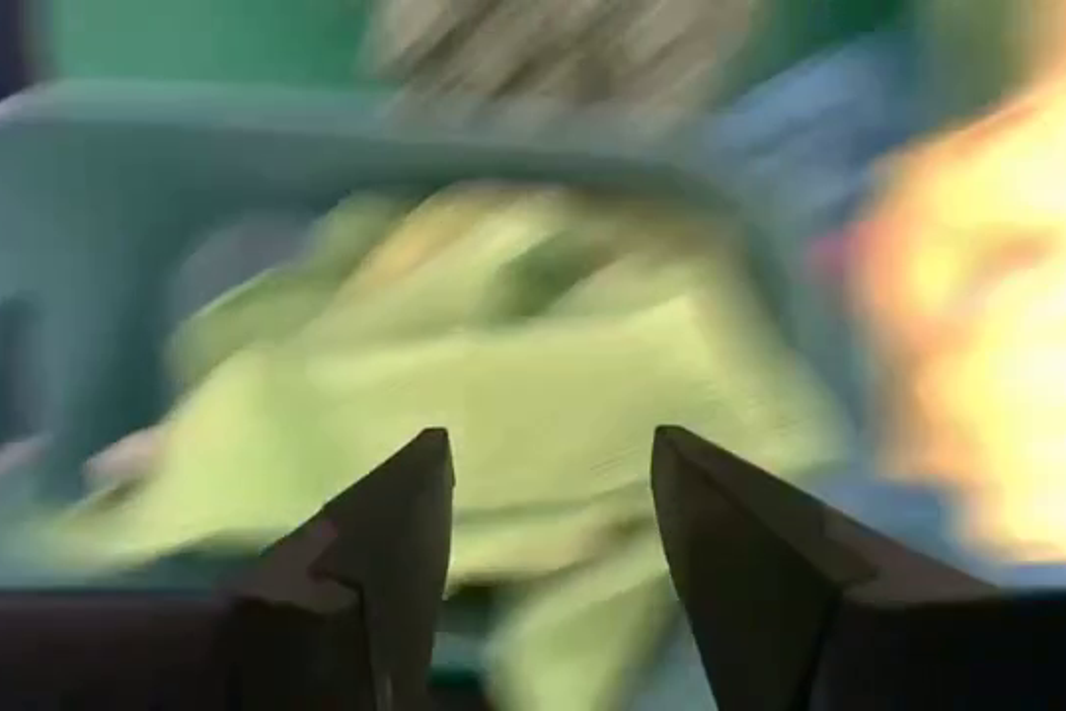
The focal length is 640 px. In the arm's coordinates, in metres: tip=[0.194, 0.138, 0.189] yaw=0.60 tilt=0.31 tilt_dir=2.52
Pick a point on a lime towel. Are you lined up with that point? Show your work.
Lime towel: pixel (516, 386)
Where the gripper would land: (560, 402)
Error right in the picture ≈ -0.012 m
Error up in the picture ≈ 0.005 m
Picture right, in the arm's axes = (cos(yaw), sin(yaw)) = (cos(0.60), sin(0.60)) = (0.825, 0.565)
Picture up, in the arm's axes = (-sin(yaw), cos(yaw)) = (-0.565, 0.825)
Move = error right × picture right + error up × picture up = -0.012 × (0.825, 0.565) + 0.005 × (-0.565, 0.825) = (-0.013, -0.003) m
New position = tip + move = (0.194, 0.138) + (-0.013, -0.003) = (0.181, 0.135) m
Length of the move = √((-0.013)² + (-0.003)²) = 0.013 m
Lined up (within 0.02 m)? 0.013 < 0.02, so yes
